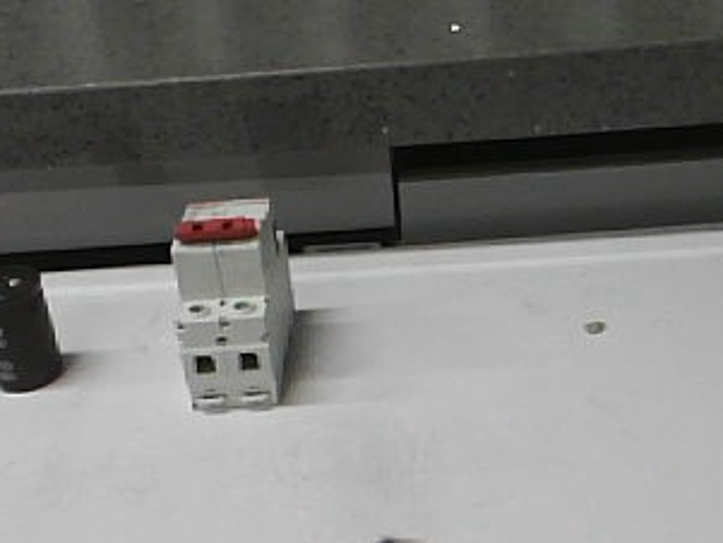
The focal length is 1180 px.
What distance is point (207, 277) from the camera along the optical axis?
46.0cm

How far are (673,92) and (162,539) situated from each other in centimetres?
29.5

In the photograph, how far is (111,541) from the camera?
0.41m

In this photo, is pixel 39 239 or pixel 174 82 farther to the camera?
pixel 39 239

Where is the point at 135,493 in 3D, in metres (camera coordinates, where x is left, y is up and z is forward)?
(0.082, -0.081, 0.430)

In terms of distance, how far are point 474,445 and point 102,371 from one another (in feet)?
0.56

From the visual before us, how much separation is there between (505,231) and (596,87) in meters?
0.09

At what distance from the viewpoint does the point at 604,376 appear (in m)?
0.47

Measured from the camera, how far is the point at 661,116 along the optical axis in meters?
0.53

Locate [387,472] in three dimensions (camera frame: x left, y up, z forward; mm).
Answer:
(-10, -73, 424)

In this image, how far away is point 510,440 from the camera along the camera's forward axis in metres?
0.43

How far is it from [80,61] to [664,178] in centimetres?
28.6

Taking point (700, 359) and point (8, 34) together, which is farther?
point (8, 34)

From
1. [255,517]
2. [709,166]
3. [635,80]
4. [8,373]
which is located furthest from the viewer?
[709,166]

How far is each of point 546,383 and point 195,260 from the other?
5.73 inches

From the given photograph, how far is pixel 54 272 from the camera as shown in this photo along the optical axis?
0.60 meters

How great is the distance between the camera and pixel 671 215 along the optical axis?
0.57 meters

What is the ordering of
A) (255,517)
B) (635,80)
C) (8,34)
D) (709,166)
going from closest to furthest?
1. (255,517)
2. (635,80)
3. (709,166)
4. (8,34)

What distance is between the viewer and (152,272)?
589 mm

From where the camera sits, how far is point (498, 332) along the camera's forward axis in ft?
1.65

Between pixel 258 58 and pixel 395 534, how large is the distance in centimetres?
25.4

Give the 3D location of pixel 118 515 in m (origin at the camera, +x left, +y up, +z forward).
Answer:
(0.086, -0.087, 0.419)
